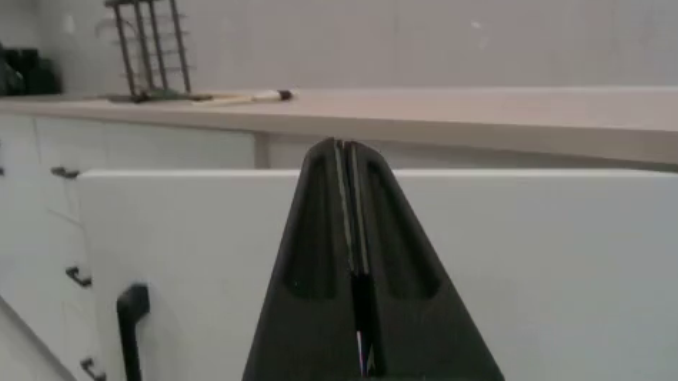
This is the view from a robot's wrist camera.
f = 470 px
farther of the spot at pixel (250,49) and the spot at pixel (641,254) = the spot at pixel (250,49)
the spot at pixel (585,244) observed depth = 28 centimetres
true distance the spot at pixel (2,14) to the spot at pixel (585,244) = 252 centimetres
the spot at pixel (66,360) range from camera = 118 centimetres
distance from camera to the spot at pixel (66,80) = 205 centimetres
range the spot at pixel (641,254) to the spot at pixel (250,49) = 111 centimetres
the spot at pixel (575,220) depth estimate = 28 centimetres
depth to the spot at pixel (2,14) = 198 centimetres
